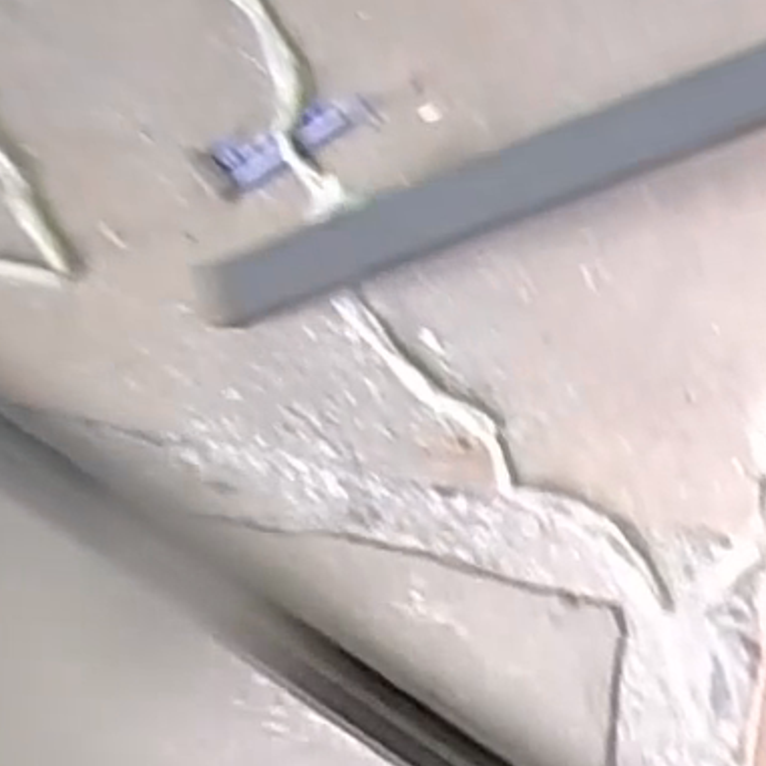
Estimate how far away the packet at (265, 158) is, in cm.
72.9
